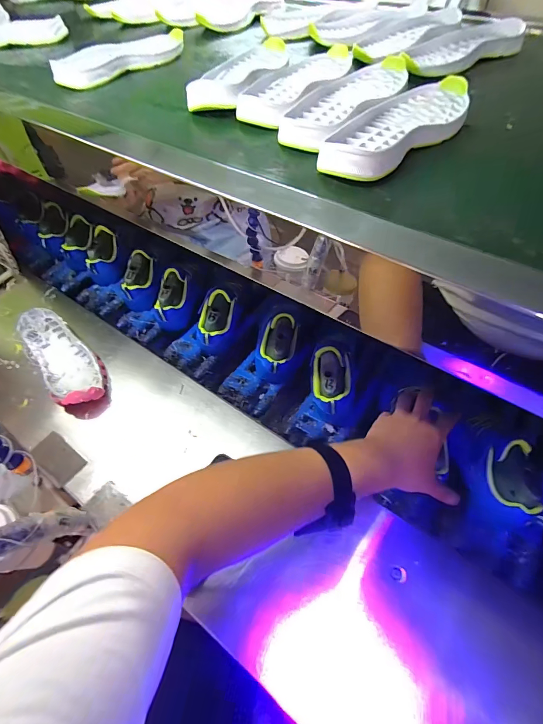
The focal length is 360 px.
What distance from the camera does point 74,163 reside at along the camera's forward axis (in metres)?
1.168

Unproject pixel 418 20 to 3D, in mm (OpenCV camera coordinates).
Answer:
(253, -590, 616)

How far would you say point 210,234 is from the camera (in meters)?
1.122

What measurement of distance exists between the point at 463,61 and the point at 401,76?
0.134 metres

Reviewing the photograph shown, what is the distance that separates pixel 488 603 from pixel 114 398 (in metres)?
0.653

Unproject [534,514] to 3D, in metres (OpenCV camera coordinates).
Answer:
(0.327, 0.190, 0.444)

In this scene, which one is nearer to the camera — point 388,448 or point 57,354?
point 388,448

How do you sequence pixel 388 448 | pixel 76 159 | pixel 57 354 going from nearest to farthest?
pixel 388 448, pixel 57 354, pixel 76 159

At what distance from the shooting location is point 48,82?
0.538 m

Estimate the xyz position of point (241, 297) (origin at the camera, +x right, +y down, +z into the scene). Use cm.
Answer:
(-6.2, -13.3, 73.9)

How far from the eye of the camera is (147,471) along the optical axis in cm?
51.8

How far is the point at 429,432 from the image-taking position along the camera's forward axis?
0.440 metres

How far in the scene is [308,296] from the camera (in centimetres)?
73.6

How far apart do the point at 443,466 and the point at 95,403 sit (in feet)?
1.776

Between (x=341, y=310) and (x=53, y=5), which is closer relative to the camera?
(x=341, y=310)

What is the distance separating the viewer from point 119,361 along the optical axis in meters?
0.666

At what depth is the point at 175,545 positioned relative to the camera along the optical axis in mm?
258

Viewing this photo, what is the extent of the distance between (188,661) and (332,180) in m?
0.544

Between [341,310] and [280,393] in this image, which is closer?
[280,393]

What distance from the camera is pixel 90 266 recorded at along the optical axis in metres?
0.778

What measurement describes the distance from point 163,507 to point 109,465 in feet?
0.948

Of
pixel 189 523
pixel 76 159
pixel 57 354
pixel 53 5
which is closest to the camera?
pixel 189 523

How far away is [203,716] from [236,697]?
1.60 inches
